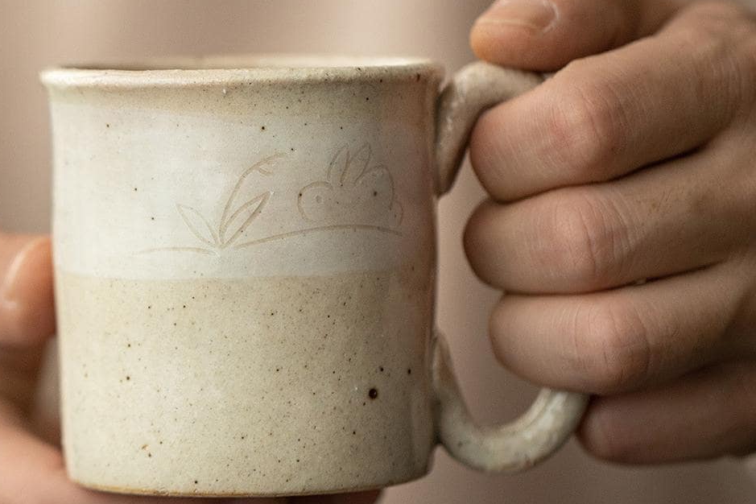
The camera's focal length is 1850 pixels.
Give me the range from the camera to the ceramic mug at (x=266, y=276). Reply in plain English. The camera is separated from the ceramic mug at (x=266, y=276) by 378 millimeters.
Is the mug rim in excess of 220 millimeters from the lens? Yes.
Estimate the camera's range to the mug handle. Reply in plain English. Judging by eye, the mug handle is 416 millimeters from the camera.
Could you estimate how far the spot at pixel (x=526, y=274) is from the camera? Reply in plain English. Along the camera's viewing axis, the spot at pixel (x=526, y=274) is 423 millimeters out.
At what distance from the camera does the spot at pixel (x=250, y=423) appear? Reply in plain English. Measured from the camera, the spot at pixel (x=250, y=423) is 385 millimeters away.
